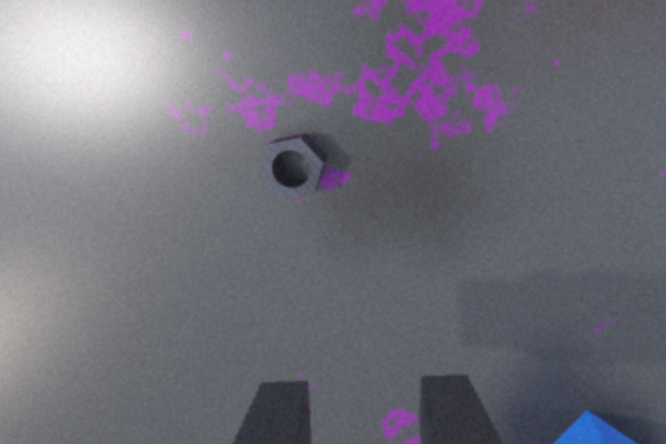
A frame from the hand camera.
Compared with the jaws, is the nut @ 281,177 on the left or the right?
Left.
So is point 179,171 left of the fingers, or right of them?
Left.
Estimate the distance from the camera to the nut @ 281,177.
Approximately 0.136 metres.
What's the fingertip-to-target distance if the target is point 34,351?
Approximately 0.132 metres.
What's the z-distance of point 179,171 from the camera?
Approximately 0.142 metres.
